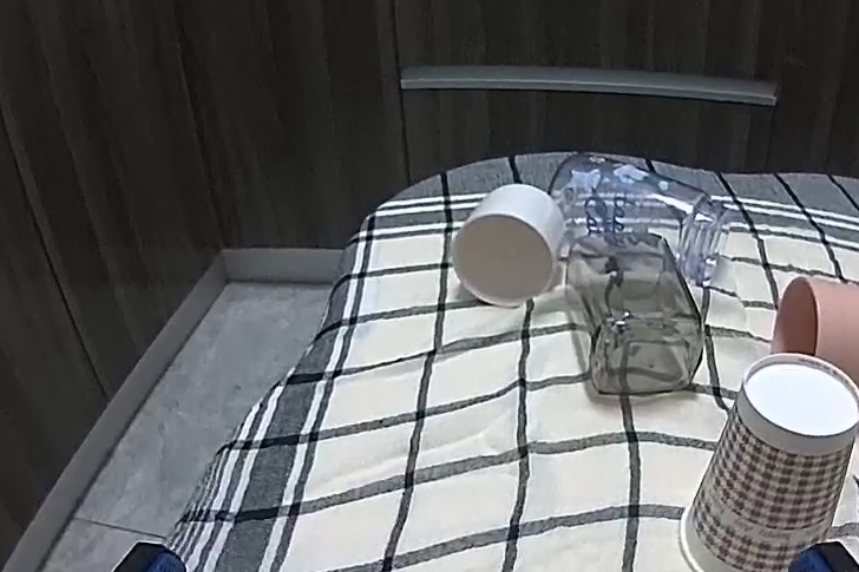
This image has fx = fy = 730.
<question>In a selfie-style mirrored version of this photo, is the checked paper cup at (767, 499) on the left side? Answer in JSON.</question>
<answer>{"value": "yes"}</answer>
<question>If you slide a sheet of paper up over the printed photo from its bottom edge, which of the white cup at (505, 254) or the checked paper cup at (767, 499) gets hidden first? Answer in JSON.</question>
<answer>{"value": "the checked paper cup"}</answer>
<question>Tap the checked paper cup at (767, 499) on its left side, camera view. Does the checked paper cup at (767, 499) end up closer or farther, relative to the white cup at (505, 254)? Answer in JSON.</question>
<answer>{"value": "farther"}</answer>
